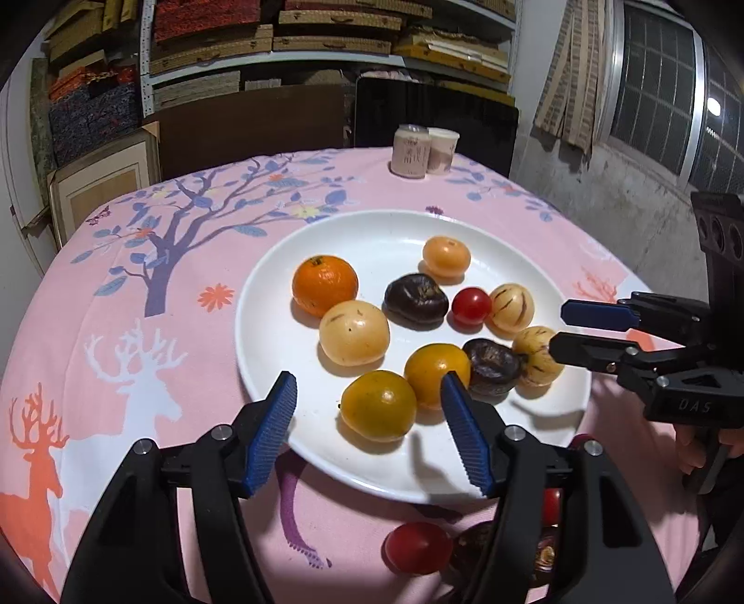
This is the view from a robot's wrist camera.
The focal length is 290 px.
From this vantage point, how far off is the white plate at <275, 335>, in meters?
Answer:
The white plate at <275, 335> sits about 0.182 m away.
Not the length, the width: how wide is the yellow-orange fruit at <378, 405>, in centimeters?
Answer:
It's about 3.7 cm across.
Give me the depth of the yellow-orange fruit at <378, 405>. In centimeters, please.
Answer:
Around 12.5 cm.
